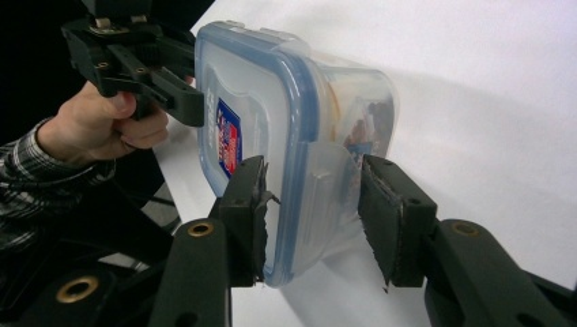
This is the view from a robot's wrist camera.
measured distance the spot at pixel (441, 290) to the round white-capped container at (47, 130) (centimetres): No round white-capped container in view.
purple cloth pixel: No purple cloth visible.
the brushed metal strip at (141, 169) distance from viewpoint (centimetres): Brushed metal strip not found.
